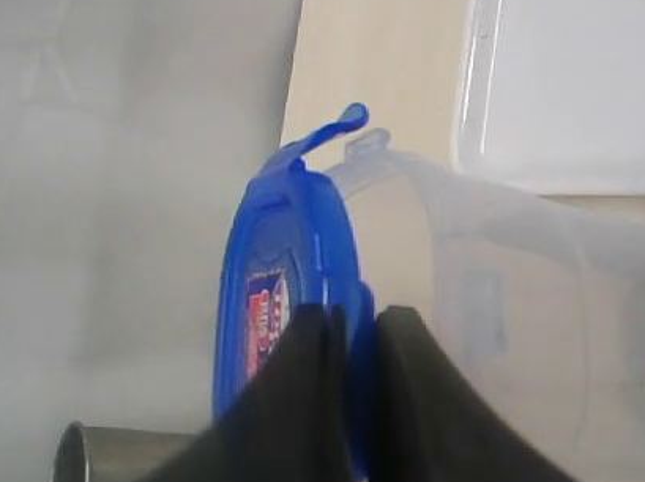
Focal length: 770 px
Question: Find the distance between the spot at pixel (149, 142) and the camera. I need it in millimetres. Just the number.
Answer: 588

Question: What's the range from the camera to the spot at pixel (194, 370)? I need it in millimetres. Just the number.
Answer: 618

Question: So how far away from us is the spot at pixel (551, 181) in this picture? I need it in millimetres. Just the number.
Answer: 348

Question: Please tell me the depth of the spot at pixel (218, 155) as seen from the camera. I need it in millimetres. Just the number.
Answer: 614

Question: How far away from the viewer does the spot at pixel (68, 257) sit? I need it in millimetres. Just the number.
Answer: 569

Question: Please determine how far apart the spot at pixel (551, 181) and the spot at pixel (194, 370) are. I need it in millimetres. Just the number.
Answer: 361

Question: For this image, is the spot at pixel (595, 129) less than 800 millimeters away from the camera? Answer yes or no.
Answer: Yes

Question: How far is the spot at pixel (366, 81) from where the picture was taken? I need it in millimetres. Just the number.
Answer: 516

